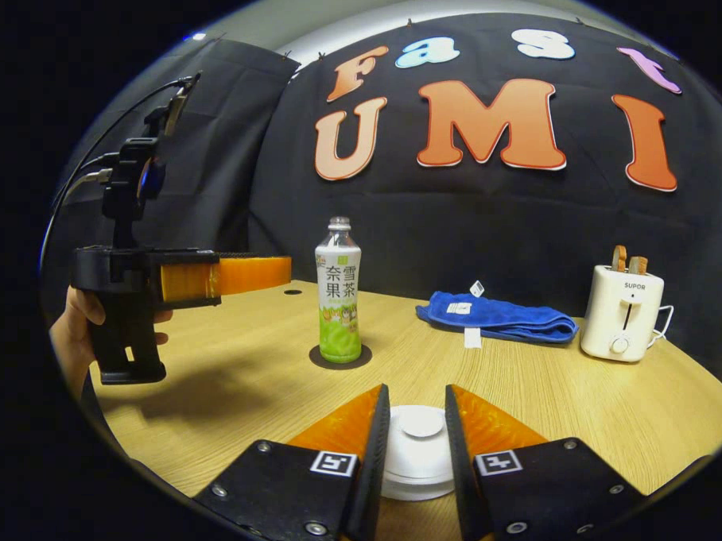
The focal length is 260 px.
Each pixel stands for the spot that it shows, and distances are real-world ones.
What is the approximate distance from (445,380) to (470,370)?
4.4 cm

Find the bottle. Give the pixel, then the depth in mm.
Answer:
(338, 303), 314 mm

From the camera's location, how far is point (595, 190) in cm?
34.3

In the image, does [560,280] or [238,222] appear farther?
[238,222]

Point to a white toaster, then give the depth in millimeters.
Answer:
[623, 319], 209 millimeters

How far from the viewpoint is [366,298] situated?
0.68 meters

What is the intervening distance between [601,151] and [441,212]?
43.9 cm

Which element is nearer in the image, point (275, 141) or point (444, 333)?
point (444, 333)

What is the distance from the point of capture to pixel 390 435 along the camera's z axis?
3.94 inches

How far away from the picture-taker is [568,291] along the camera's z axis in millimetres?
427

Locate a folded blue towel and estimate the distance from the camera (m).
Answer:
(499, 317), 0.420 m

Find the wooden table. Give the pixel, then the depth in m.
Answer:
[580, 414], 0.149 m

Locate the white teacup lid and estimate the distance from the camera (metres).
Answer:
(417, 454), 0.083 metres

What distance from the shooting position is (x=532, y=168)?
42.6cm

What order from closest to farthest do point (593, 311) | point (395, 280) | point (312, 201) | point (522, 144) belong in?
point (593, 311) → point (522, 144) → point (395, 280) → point (312, 201)

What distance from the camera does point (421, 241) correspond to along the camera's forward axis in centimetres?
62.9

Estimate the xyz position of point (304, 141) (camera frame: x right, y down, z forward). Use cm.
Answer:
(-24.1, -55.4, 85.3)

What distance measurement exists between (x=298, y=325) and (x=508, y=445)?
1.491ft

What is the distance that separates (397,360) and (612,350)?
0.33 metres

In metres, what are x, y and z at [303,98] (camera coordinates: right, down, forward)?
(-0.310, -0.854, 0.871)

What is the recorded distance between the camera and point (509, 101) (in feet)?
1.35

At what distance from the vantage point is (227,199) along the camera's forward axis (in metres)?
0.92
